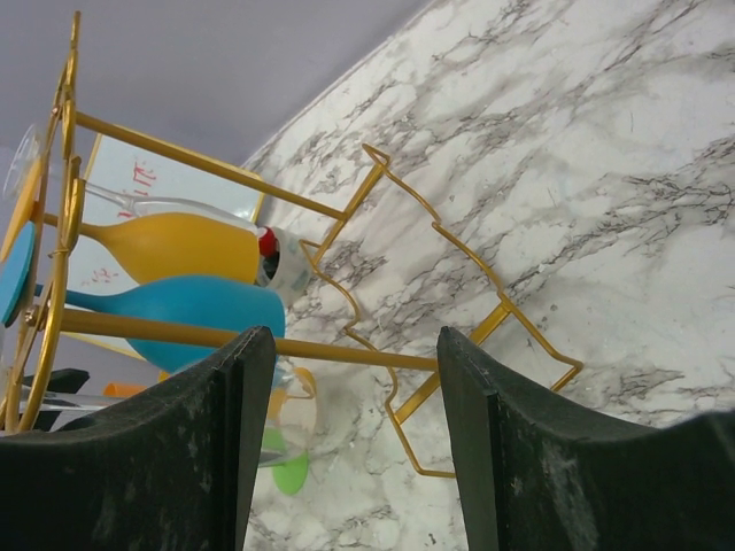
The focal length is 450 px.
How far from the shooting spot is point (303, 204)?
1.704ft

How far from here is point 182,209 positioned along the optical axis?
1.262 ft

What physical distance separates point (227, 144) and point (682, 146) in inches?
29.11

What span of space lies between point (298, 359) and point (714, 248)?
0.466 metres

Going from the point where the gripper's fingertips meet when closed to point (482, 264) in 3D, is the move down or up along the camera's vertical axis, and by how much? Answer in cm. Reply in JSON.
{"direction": "up", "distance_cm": 3.3}

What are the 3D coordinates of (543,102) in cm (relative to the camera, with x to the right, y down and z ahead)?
(16.4, -16.8, 42.5)

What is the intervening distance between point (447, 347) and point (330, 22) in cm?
62.4

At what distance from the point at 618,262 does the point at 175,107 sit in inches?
28.17

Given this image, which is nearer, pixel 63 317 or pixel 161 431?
pixel 161 431

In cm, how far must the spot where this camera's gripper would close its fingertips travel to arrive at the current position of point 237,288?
20.6

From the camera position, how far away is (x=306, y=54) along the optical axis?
2.189 ft

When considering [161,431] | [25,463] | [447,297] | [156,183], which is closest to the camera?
[25,463]

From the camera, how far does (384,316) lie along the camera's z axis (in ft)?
1.668

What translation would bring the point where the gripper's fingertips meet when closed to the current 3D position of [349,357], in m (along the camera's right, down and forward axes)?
(-0.008, 0.033, 0.150)

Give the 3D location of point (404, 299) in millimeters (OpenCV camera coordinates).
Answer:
(37, 22, 491)

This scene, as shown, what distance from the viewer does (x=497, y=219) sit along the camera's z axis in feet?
1.413

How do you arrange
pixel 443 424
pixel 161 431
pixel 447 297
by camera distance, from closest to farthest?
pixel 161 431 → pixel 443 424 → pixel 447 297

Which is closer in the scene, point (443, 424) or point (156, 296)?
point (156, 296)

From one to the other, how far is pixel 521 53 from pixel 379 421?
0.410 meters

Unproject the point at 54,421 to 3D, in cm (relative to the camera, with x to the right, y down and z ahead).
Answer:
(-20.5, 9.3, 28.8)

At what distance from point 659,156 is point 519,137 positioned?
130mm

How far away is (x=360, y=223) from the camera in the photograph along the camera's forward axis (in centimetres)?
57.9

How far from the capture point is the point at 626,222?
0.346m

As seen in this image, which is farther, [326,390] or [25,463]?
[326,390]

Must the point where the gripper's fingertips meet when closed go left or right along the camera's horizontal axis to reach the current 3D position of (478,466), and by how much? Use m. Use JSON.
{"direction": "right", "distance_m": 0.028}

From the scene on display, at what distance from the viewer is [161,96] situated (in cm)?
72.7

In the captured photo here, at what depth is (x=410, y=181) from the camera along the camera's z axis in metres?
0.530
